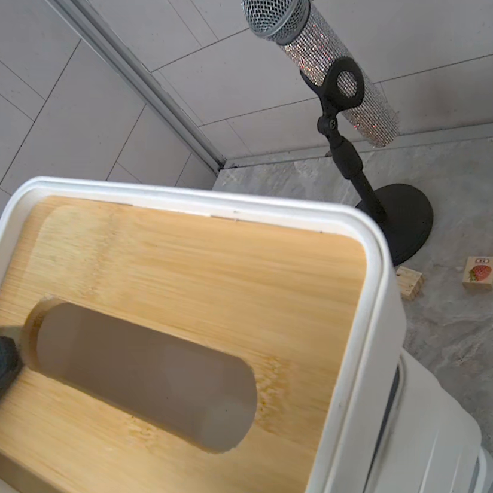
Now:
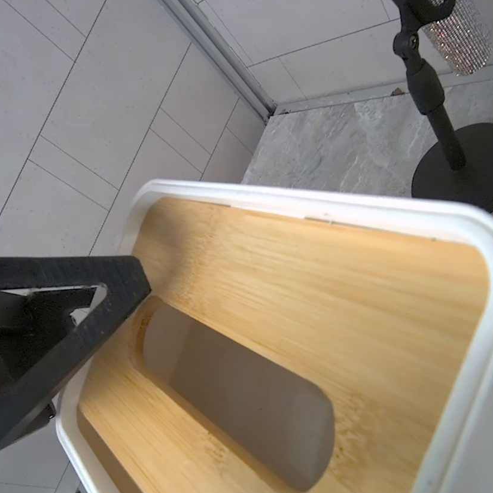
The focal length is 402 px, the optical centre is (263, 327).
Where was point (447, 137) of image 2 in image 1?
[368, 196]
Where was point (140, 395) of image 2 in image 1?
moved
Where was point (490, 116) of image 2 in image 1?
[405, 178]
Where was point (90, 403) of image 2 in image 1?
moved
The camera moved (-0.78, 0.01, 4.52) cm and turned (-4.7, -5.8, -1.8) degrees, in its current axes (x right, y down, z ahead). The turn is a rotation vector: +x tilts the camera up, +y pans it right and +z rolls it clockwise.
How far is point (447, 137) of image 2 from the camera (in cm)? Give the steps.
In image 1: (368, 196)
Lens distortion: small, but non-square pixels can throw off triangulation
Depth by eye ≈ 41.2 cm
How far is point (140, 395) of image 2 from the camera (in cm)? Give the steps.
In image 1: it moved, so can't triangulate
Depth by eye ≈ 17.3 cm
